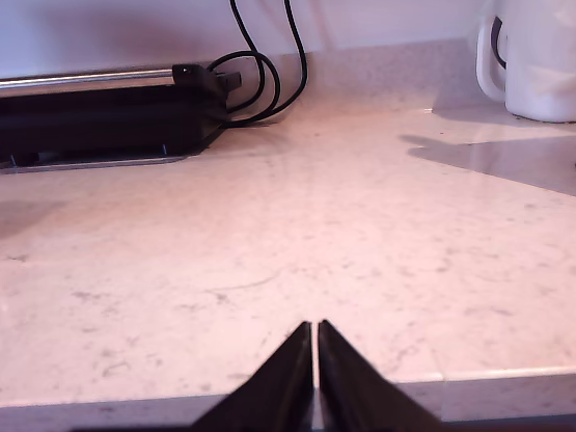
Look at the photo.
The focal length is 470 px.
Tell me the distance between the camera and the spot at (494, 139). Measure in cm.
approx. 44 cm
Measure how far the spot at (529, 100) and the spot at (196, 96) are from each other. Measure in cm.
approx. 38 cm
Camera distance of the spot at (496, 17)? Measure in cm.
approx. 67 cm
Checking: how far is the spot at (494, 139) from the spot at (154, 122)? Measure in cm.
approx. 35 cm
How much more depth does the spot at (300, 97) have than the spot at (196, 96)? Measure in cm.
approx. 23 cm
What's the depth to the spot at (529, 100)? Measure in cm.
approx. 55 cm
